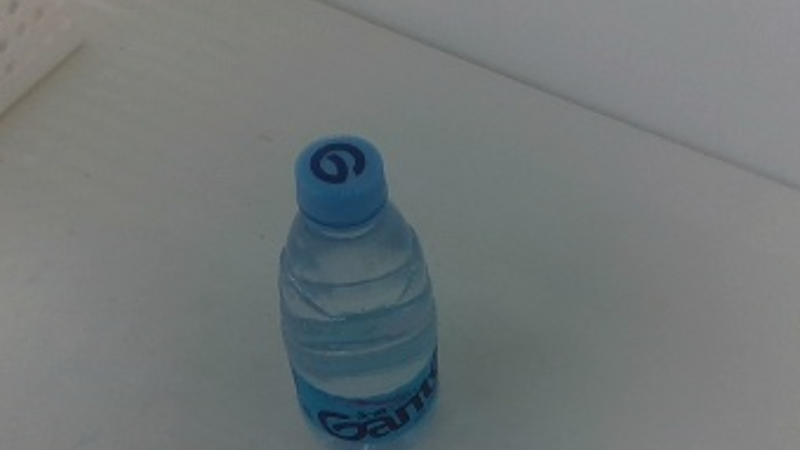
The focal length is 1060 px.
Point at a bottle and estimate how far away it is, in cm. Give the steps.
Pixel: (358, 290)
Edges: (281, 296), (431, 296)
Apparent size = 431 - 281 = 150 px
Physical size: about 6.1 cm
Depth = focal length * physical size / apparent size = 1060 * 6.1 / 150 = 43.1 cm
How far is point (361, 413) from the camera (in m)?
0.45
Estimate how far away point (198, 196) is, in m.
0.59
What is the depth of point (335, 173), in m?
0.37
